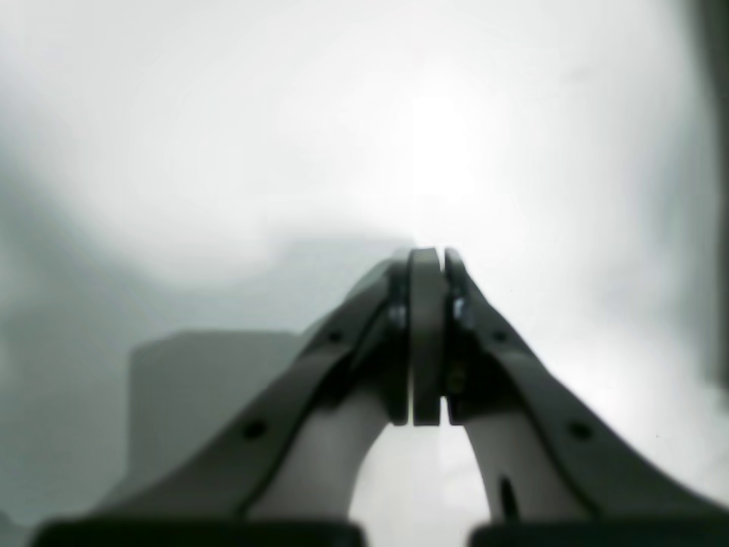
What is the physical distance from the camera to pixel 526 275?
0.121 meters

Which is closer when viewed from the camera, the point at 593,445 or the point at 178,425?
the point at 593,445

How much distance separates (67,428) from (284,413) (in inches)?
3.84

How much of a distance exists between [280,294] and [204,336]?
0.083 ft

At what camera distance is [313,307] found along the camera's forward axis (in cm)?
12.4

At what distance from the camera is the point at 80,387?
129mm

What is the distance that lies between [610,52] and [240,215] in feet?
0.395

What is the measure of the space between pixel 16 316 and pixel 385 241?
106 mm

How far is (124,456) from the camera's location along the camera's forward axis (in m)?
0.130

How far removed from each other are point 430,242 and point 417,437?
60mm

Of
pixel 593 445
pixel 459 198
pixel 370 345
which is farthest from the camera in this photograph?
pixel 459 198

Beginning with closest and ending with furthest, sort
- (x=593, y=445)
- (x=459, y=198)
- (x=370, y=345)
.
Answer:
(x=593, y=445)
(x=370, y=345)
(x=459, y=198)

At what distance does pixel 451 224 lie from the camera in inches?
4.75

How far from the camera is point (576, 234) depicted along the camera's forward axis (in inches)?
4.70

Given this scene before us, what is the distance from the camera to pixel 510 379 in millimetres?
70

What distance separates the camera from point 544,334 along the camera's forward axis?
0.121 metres

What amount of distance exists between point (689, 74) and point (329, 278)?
5.05 inches

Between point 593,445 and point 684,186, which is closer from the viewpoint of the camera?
point 593,445

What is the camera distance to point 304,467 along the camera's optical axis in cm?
6.7

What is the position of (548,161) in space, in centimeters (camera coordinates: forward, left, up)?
(11.8, -5.6, 3.4)

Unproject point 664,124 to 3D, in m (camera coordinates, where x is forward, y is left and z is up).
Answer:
(0.117, -0.093, 0.046)

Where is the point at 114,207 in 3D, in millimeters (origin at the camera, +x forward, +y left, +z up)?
(125, 68, 18)

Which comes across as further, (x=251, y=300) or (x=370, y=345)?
(x=251, y=300)
